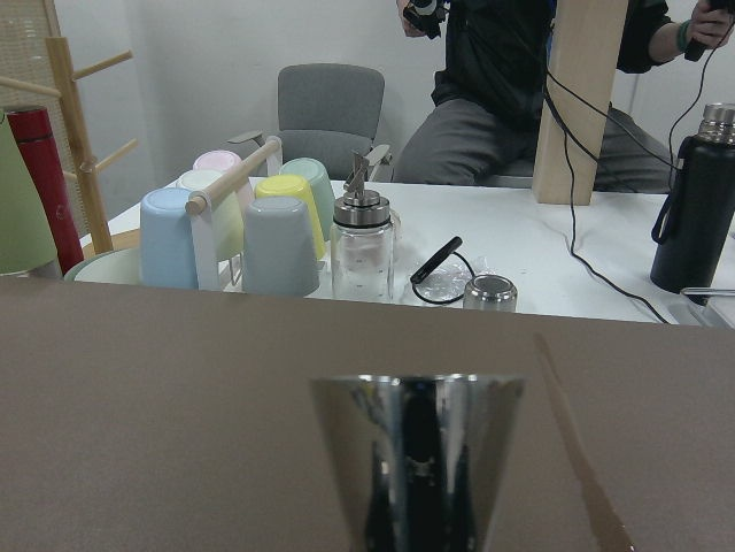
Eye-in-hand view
Question: Of the spot at column 600, row 409 and the spot at column 448, row 62, is the latter farther from the camera? Yes or no?
Answer: yes

Question: How far off is the spot at column 668, row 345 from whoever took this picture (cm)?
Answer: approx. 38.8 cm

Question: Depth-wise, which is further back, the spot at column 17, row 175 or the spot at column 606, row 510?
Answer: the spot at column 17, row 175

Question: If you stretched a string from the spot at column 448, row 62 straight to the spot at column 258, row 81, how long would it be (cm)?
Answer: approx. 103.6 cm

Question: Camera-to-spot at column 175, row 236 range (cm)?
Answer: approx. 48.7 cm

Question: Report the depth value at the spot at column 258, row 81. Use cm.
Answer: approx. 215.9 cm

